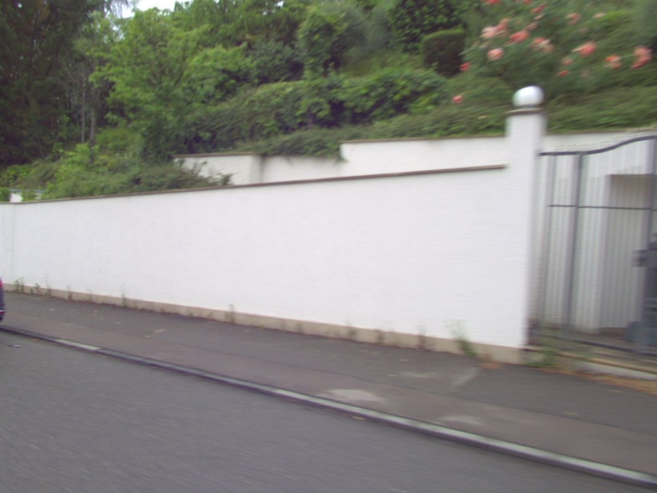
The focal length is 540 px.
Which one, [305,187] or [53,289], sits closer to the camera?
[305,187]

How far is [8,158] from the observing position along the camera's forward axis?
59.8 feet

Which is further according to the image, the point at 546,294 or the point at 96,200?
the point at 96,200

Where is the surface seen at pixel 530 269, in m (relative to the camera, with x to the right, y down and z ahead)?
(2.28, 0.25, 6.70)

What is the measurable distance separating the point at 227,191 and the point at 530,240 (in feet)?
15.6

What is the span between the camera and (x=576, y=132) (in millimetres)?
8026

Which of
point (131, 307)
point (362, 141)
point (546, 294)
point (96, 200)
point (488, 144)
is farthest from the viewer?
point (96, 200)

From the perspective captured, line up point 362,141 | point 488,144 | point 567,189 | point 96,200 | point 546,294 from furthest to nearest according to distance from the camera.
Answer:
point 96,200 > point 362,141 > point 488,144 > point 567,189 > point 546,294

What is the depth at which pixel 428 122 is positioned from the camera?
9.07 metres

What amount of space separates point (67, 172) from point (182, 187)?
5.26 metres

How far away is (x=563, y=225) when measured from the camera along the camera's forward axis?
811 cm

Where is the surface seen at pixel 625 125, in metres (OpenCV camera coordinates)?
(3.83, -1.55, 7.74)

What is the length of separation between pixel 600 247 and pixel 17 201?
1433cm

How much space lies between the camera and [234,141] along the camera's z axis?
12047mm

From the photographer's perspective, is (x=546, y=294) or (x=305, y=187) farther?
(x=305, y=187)

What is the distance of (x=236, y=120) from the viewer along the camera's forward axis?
39.3 feet

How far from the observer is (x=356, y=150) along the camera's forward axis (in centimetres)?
975

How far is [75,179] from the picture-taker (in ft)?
39.2

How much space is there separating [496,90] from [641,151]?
2.45m

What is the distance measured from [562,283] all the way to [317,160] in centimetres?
450

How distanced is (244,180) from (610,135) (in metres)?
6.04

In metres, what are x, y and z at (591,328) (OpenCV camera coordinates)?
(3.45, 1.05, 7.94)

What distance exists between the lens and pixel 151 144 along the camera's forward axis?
13.8 m
